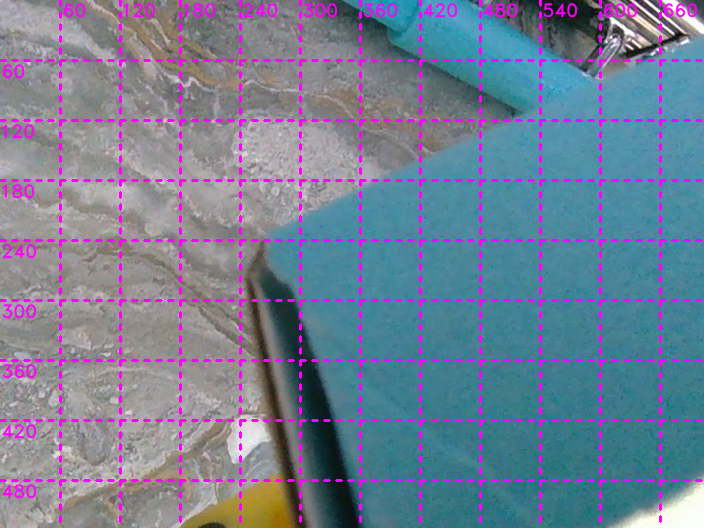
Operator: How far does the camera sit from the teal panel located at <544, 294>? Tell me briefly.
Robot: Approximately 59 mm.
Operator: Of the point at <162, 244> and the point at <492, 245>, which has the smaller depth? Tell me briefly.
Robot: Should be the point at <492, 245>.
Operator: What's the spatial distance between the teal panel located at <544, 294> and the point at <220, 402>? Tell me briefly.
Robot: My estimate is 170 mm.
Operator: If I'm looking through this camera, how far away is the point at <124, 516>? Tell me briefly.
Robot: 185 mm or so.
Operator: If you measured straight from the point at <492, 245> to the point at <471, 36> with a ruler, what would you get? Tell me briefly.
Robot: Around 203 mm.
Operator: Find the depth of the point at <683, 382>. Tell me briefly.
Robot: I'd estimate 52 mm.
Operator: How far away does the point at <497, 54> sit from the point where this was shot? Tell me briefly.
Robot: It's 242 mm away.
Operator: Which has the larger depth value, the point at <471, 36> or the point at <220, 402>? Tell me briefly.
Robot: The point at <471, 36> is the farther one.
